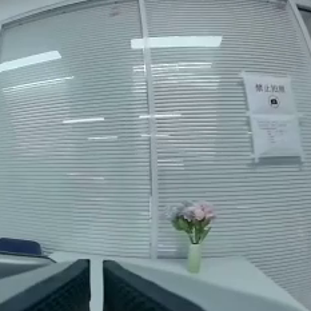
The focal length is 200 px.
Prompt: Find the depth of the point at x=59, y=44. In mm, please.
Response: That's 1138 mm.

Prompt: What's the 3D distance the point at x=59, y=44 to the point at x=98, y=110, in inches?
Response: Somewhere around 22.5 in.

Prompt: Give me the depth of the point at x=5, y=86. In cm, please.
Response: About 108.4 cm from the camera.

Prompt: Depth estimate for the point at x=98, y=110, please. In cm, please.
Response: It's roughly 108.9 cm from the lens.

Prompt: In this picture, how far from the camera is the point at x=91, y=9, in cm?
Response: I'd estimate 118.5 cm.

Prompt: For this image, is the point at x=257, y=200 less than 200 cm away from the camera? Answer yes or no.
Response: yes

